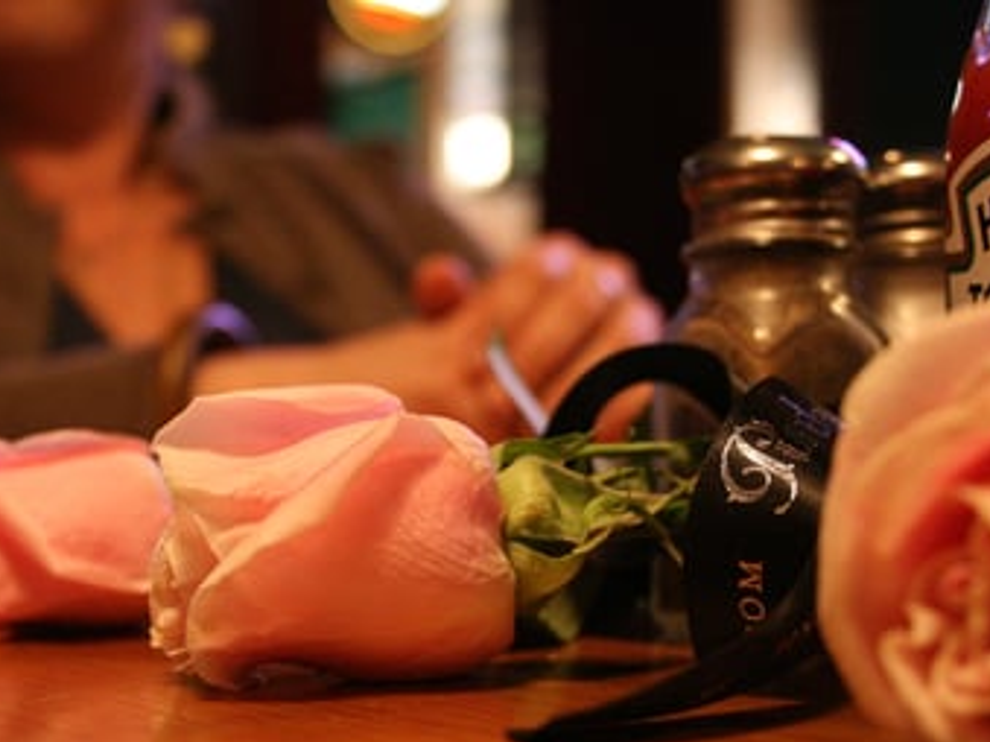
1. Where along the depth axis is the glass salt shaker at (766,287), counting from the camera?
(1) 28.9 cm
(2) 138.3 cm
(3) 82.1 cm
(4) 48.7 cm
4
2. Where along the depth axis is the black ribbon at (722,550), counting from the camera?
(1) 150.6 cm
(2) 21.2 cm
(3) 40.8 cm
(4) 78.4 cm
3
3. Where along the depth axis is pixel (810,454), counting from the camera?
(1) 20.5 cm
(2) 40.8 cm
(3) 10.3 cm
2
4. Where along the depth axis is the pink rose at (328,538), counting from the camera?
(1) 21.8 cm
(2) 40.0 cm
2
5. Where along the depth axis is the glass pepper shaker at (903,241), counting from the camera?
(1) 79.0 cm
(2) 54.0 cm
2
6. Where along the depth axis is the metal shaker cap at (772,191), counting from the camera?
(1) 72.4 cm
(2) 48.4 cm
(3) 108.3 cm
2
